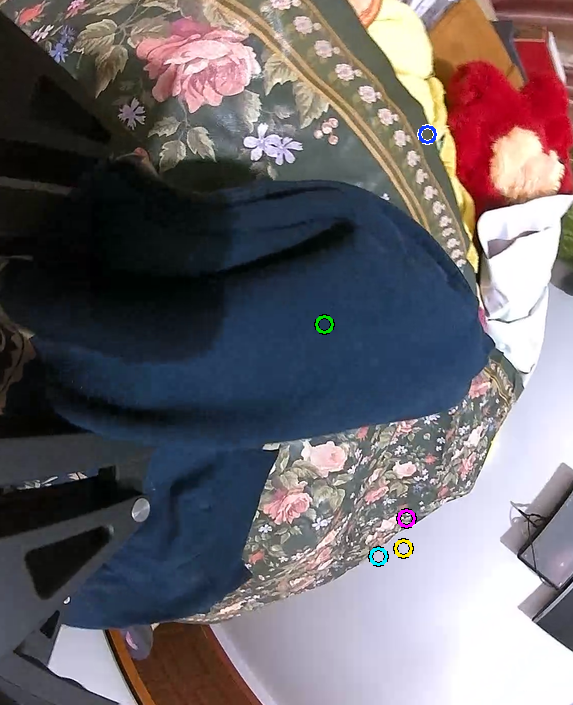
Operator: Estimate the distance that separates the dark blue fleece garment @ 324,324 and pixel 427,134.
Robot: 0.188m
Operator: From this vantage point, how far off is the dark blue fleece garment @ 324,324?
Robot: 0.073m
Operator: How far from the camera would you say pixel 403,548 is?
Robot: 1.187m
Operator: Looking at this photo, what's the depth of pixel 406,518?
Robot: 0.592m
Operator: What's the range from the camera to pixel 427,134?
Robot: 0.159m
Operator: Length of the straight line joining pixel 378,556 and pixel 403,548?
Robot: 0.141m
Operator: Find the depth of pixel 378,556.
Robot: 1.248m
